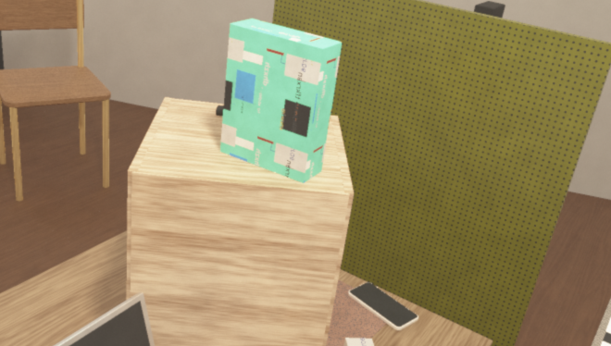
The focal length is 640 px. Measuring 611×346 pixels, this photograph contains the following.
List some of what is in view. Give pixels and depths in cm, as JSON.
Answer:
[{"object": "phone", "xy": [383, 305], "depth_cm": 132.9}]

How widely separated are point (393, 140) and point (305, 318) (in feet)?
2.294

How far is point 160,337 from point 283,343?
0.662ft

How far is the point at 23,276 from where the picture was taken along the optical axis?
7.541 ft

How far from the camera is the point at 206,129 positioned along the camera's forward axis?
1.089 meters

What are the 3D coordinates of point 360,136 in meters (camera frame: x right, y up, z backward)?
(0.142, 0.095, -1.669)

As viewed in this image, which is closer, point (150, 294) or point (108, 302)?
point (150, 294)

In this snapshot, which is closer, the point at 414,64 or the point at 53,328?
the point at 53,328

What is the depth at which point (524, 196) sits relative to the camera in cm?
148.4

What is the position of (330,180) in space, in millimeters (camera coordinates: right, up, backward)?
(38, -12, -974)

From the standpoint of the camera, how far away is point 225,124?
99.2 centimetres

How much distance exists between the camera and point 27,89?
2692 millimetres

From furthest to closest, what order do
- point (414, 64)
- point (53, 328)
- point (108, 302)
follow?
1. point (414, 64)
2. point (108, 302)
3. point (53, 328)

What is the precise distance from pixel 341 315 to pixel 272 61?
0.599 metres

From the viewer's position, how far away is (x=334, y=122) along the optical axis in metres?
1.196

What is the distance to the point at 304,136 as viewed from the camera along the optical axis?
0.925 meters

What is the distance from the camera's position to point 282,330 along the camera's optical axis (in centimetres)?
104.7

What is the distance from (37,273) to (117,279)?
46.88 inches
